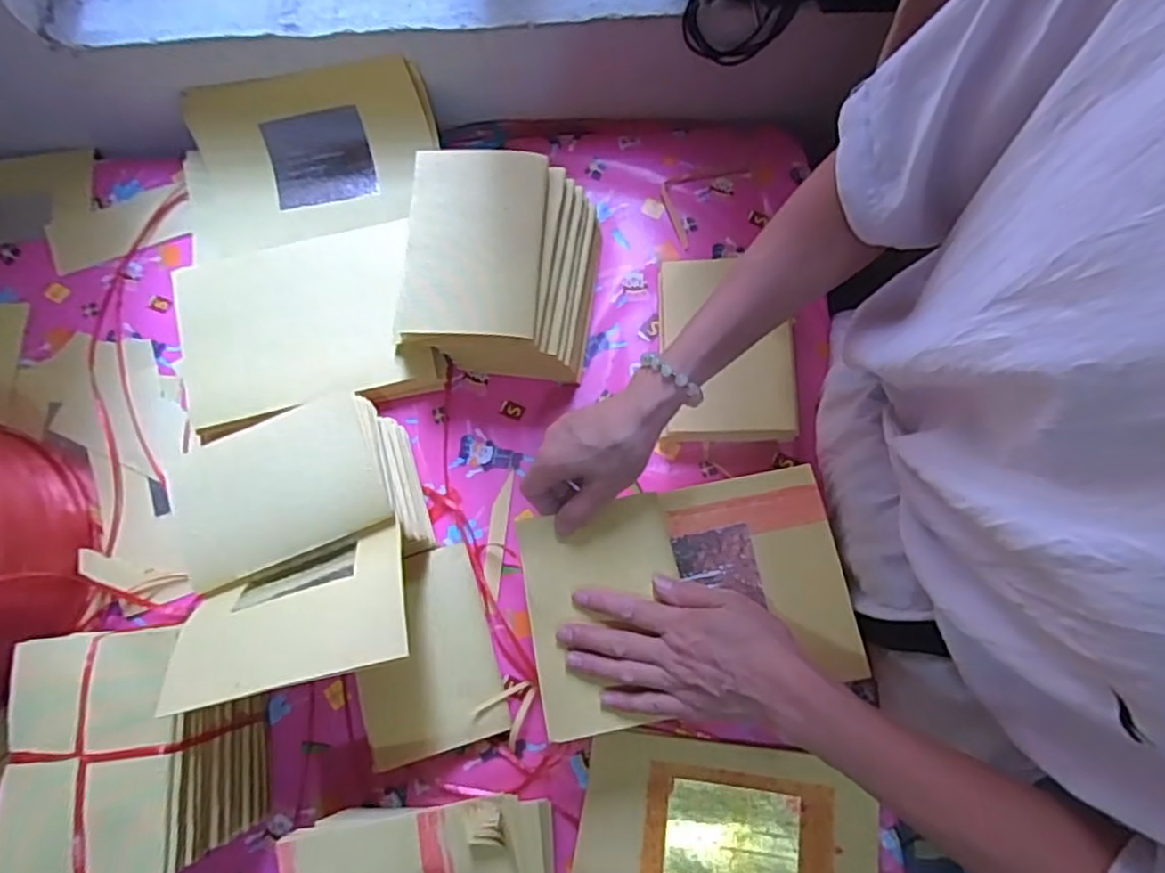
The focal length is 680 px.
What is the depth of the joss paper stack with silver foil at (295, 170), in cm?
66.9
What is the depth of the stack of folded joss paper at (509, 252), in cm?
60.3
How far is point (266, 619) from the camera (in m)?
0.481
